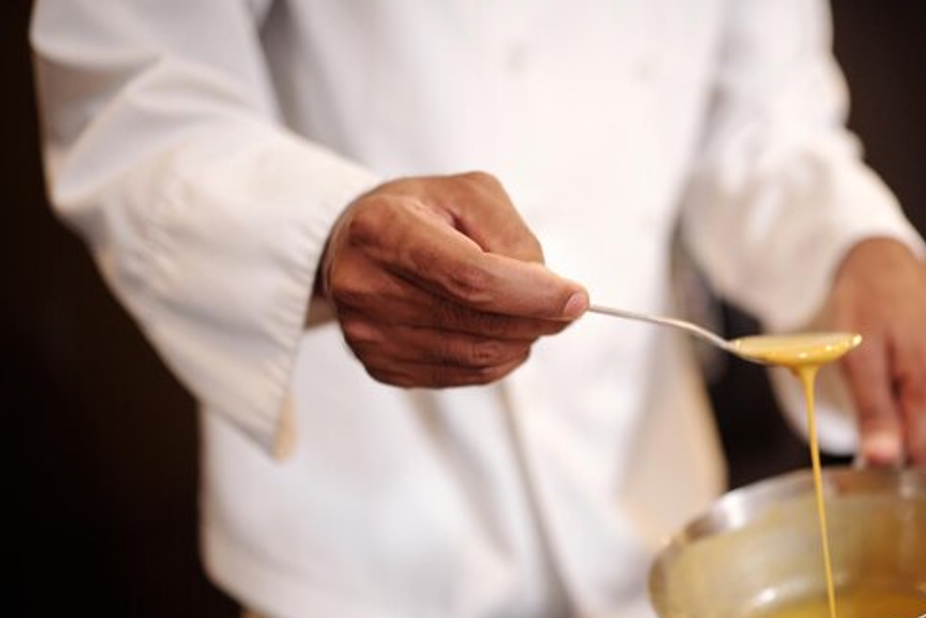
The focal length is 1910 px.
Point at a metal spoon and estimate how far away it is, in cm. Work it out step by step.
Pixel: (756, 343)
Endpoints: (590, 310), (856, 347)
Span in pixels = √((856 − 590)² + (347 − 310)²) = 269 px
Real span ≈ 10.5 cm
Distance = focal length × real span / span in pixels = 1910 × 10.5 / 269 = 74.6 cm
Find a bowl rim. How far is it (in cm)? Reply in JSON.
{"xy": [789, 488], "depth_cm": 77.2}
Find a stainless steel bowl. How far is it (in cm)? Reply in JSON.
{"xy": [863, 550], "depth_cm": 76.7}
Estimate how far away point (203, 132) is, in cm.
78.6
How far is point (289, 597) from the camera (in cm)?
87.2
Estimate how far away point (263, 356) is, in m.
0.764
